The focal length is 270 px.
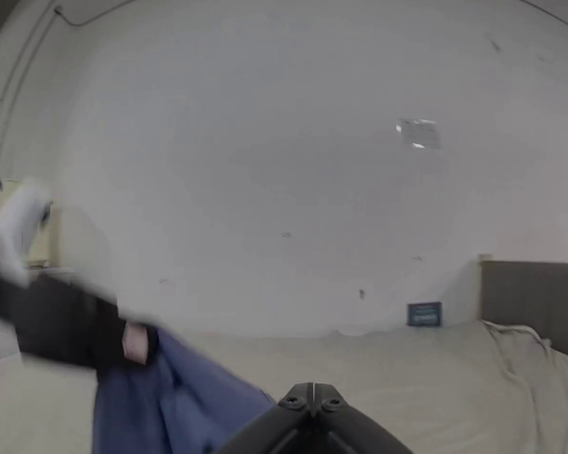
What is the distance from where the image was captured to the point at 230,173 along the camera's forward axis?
1.312 metres

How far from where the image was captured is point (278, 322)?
1195 millimetres

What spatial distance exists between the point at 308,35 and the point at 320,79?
35.4 centimetres

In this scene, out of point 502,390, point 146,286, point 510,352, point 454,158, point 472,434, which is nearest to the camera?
point 472,434

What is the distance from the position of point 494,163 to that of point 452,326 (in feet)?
2.930

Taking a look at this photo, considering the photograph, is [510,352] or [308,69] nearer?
[510,352]

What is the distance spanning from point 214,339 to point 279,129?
102.2 cm

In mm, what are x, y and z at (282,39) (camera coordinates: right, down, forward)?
(-37, -1107, 1381)

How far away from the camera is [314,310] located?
1182 millimetres

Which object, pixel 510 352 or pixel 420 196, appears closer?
pixel 510 352

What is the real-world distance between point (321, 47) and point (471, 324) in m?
1.606

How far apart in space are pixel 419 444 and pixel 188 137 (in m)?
1.542

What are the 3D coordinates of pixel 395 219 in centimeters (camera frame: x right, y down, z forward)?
(51.0, -4.5, 118.7)

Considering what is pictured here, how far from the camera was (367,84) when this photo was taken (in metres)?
1.278

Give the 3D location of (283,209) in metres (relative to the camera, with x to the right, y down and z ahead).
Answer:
(-0.004, -0.080, 1.257)

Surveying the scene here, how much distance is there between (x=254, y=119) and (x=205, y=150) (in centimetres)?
29.4

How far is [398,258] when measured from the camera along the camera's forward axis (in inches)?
45.84

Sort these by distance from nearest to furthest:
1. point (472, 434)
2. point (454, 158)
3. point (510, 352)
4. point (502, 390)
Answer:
point (472, 434), point (502, 390), point (510, 352), point (454, 158)

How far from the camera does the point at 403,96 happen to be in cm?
124.7

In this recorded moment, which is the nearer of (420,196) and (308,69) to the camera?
(420,196)

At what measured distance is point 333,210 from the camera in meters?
1.227

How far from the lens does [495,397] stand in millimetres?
387

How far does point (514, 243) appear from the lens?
1083 mm
